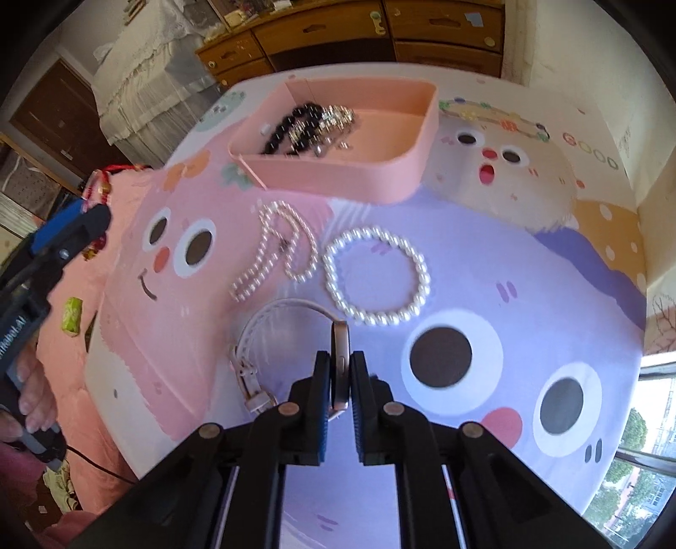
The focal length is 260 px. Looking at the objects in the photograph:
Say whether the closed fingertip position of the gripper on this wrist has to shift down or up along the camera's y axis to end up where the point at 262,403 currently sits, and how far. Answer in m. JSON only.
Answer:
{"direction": "down", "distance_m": 0.032}

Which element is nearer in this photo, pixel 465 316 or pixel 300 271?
pixel 465 316

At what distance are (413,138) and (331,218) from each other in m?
0.111

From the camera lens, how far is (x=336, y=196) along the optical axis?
20.0 centimetres

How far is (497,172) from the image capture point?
0.169 meters

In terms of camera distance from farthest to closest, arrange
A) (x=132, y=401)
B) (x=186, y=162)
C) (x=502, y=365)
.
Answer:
(x=186, y=162) → (x=132, y=401) → (x=502, y=365)

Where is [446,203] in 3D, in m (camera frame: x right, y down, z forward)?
(0.080, -0.066, 0.175)

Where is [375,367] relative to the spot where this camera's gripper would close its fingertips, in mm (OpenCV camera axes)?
(22, 12, 28)

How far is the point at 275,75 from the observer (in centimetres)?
33.0

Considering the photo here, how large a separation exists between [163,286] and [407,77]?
1.281 feet

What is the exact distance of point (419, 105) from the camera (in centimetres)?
19.4

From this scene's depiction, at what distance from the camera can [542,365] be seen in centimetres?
12.4

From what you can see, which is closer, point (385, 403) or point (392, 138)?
point (385, 403)

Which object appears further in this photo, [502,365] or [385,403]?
[502,365]

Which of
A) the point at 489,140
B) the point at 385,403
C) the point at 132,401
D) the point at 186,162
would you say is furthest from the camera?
the point at 186,162

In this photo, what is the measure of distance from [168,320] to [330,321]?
17.7 centimetres

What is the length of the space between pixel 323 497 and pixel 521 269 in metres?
0.210

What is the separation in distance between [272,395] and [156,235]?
0.880 ft

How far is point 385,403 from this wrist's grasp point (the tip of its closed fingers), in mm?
56

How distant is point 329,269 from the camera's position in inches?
7.11

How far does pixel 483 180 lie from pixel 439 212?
0.052 metres

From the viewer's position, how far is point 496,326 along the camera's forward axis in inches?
5.58

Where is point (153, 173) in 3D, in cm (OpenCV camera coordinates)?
(-60.7, -38.3, 61.7)

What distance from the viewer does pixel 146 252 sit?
275 millimetres

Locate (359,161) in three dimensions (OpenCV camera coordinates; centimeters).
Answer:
(1.8, -11.4, 20.7)

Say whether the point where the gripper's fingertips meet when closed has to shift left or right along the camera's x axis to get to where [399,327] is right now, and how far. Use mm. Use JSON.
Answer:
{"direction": "right", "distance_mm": 37}

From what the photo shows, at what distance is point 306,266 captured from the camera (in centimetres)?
19.2
